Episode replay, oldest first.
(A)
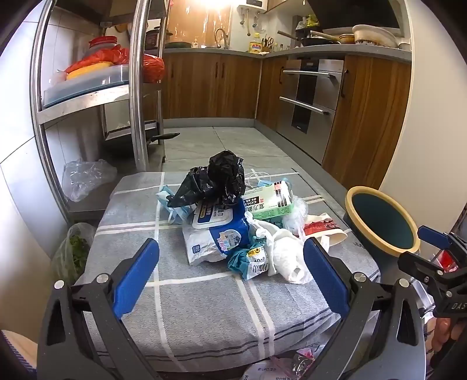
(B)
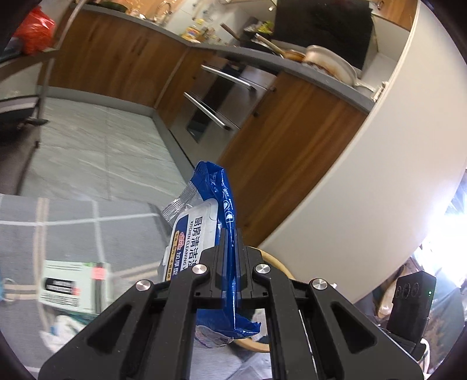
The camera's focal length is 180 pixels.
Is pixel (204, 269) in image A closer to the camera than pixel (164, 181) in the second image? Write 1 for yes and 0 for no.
1
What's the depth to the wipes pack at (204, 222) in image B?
approximately 141 millimeters
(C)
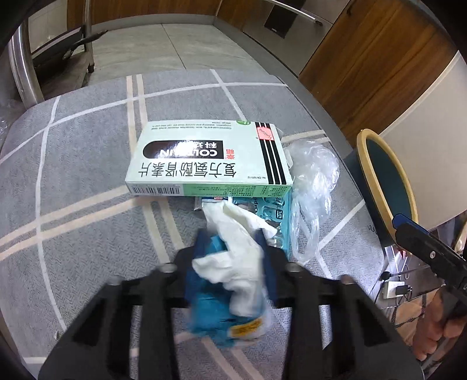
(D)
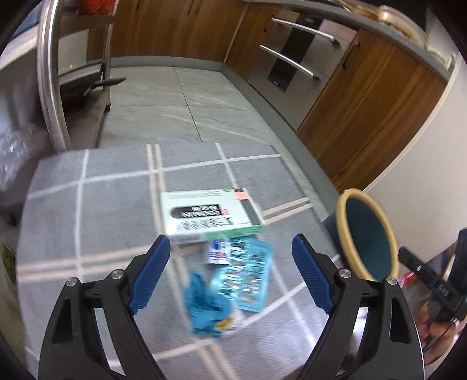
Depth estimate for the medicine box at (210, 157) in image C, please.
approximately 133 millimeters
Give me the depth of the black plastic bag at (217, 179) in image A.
approximately 264 millimeters
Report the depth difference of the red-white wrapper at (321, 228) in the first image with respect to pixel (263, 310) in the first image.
approximately 105 millimeters
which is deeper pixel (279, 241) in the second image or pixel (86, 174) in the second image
pixel (86, 174) in the second image
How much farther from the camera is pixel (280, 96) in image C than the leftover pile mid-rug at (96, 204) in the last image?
67 millimeters
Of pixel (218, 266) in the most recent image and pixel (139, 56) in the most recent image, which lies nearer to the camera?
pixel (218, 266) in the most recent image
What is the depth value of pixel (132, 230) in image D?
approximately 198 millimeters
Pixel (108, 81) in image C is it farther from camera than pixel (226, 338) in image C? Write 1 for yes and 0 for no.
1
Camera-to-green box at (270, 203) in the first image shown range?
approximately 306 millimeters
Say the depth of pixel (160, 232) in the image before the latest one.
approximately 130 millimeters
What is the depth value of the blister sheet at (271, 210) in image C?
approximately 156 millimeters
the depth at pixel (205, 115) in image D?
approximately 831 millimeters
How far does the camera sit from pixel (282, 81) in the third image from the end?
approximately 600 millimeters
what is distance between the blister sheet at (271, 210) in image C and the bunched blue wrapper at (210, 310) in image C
approximately 98 millimeters
